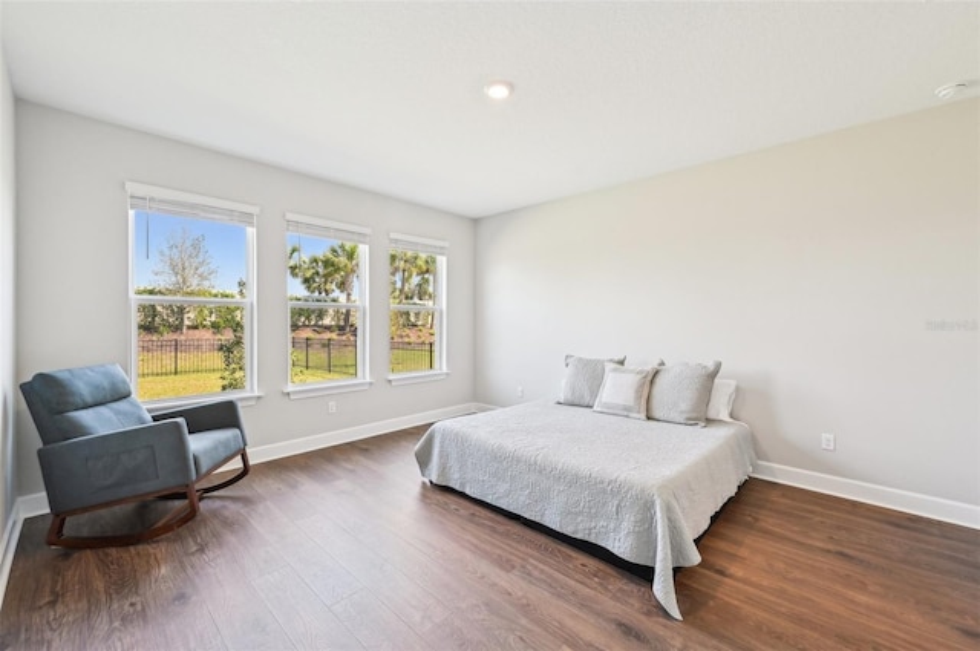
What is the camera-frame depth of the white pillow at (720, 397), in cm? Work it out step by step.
Opposite edges: (726, 379), (719, 421)
Actual size across the line of sight ≈ 33.1 cm
Size in the image = sqrt((726 - 719)^2 + (421 - 379)^2) = 43 px
Focal length ≈ 410 px
Distance from the camera = focal length * actual size / size in the image = 410 * 33.1 / 43 = 315.6 cm
